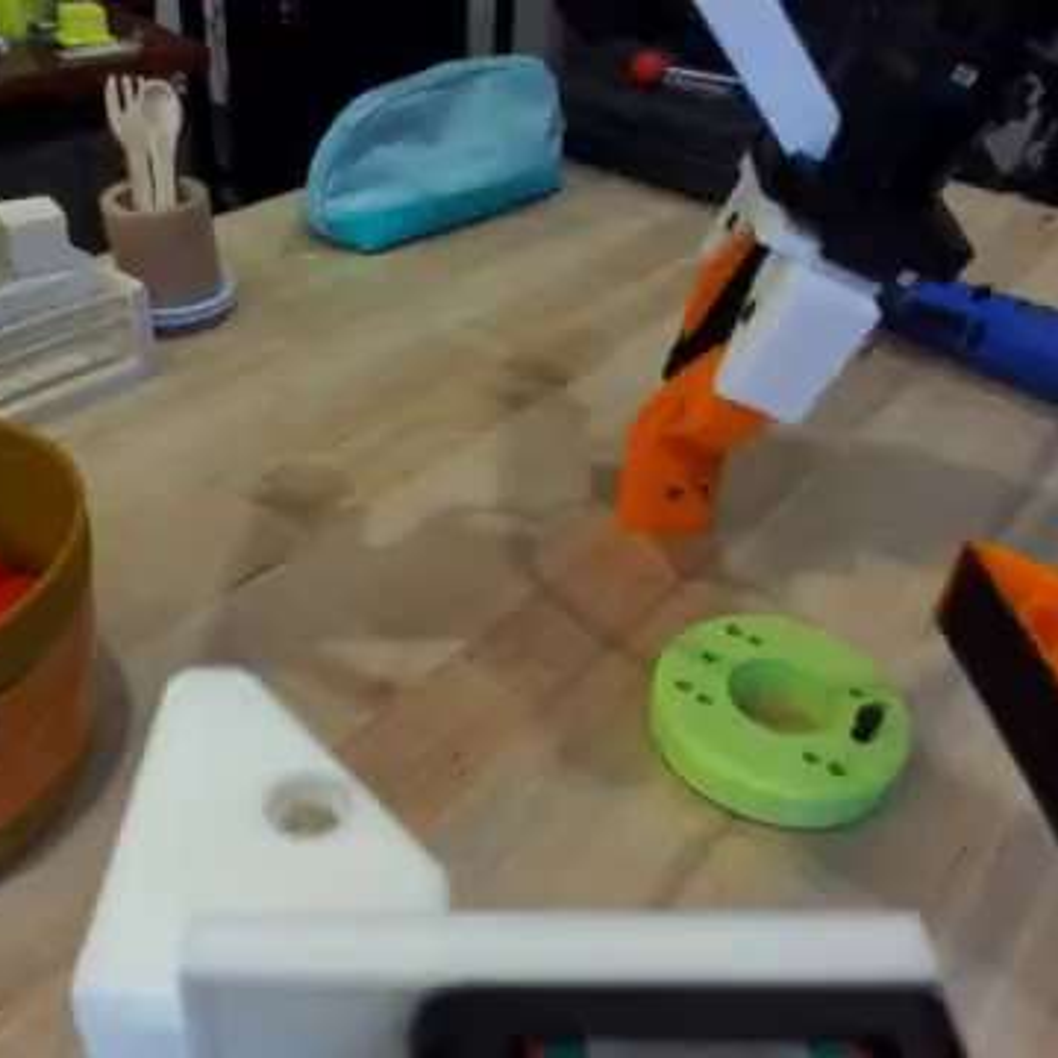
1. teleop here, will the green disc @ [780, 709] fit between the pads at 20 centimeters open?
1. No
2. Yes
2.
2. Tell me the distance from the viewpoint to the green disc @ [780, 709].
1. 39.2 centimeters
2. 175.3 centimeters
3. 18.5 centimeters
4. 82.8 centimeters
1.
